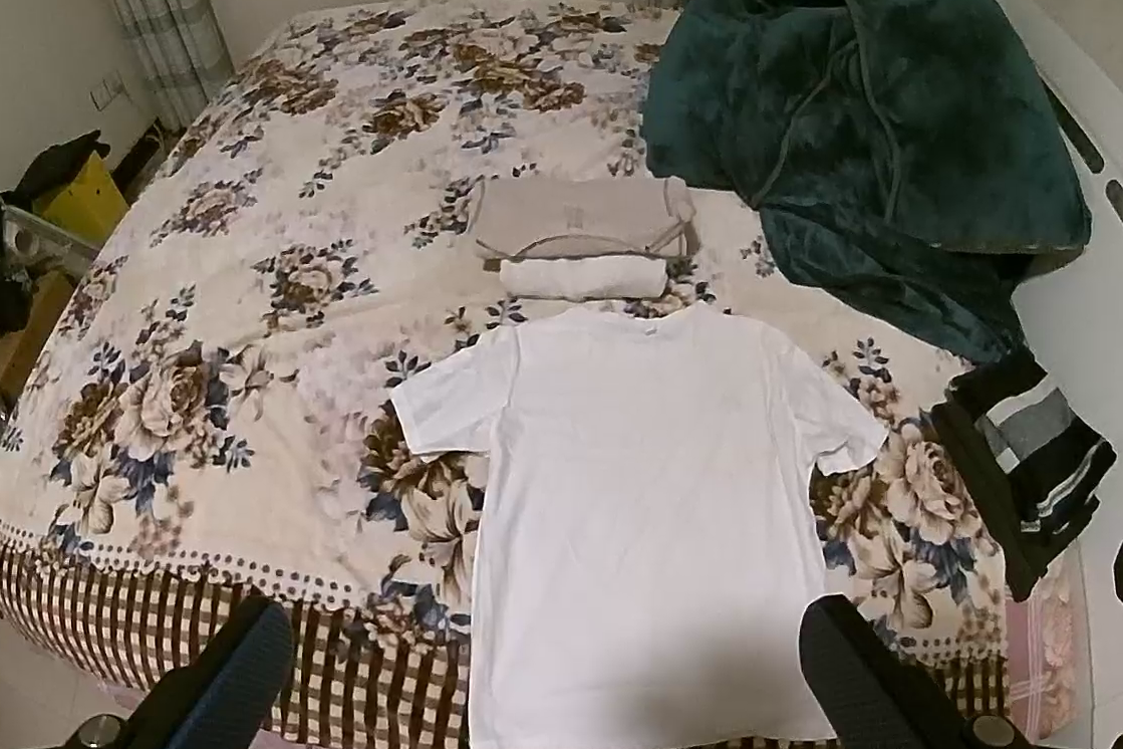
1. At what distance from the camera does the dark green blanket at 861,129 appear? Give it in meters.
About 0.865 m
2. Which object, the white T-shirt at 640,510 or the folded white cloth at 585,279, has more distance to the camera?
The folded white cloth
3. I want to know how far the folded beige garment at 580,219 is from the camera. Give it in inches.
About 32.1 in
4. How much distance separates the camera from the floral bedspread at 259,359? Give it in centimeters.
About 79.0 cm
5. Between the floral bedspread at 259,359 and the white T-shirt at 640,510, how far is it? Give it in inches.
About 21.5 in
